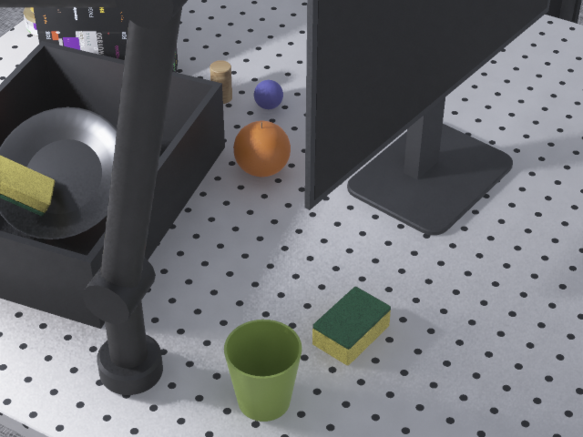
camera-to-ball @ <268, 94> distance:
1.83 meters
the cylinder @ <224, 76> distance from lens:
1.84 meters
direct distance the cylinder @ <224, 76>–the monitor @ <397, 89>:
0.40 meters
